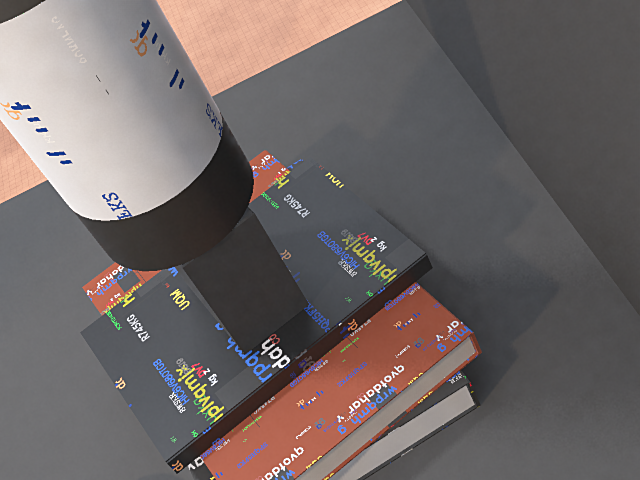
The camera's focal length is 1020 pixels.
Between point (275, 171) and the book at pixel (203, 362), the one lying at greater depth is point (275, 171).
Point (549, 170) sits 59.9 cm from the camera.
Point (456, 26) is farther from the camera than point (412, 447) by 11.1 cm.
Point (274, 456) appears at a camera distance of 52.5 cm.
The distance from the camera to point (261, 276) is 53.4 cm.
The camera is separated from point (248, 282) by 53.1 cm.
